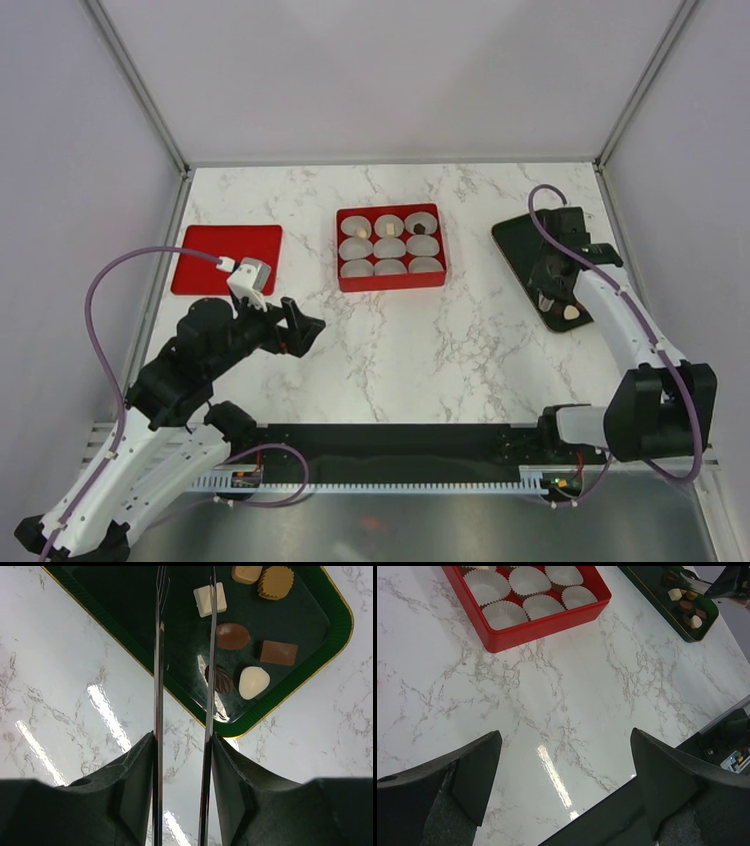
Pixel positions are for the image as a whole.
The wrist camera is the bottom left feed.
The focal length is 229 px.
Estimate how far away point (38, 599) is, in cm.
22.1
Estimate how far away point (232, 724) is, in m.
0.26
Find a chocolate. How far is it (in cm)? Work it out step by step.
Pixel: (234, 636)
Edges: (216, 636), (249, 636)
Apparent size = 249 - 216 = 33 px
Real size ~ 3.1 cm
Distance = focal length * real size / apparent size = 229 * 3.1 / 33 = 21.5 cm
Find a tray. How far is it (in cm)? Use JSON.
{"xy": [117, 601], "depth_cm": 22.3}
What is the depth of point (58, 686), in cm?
24.6
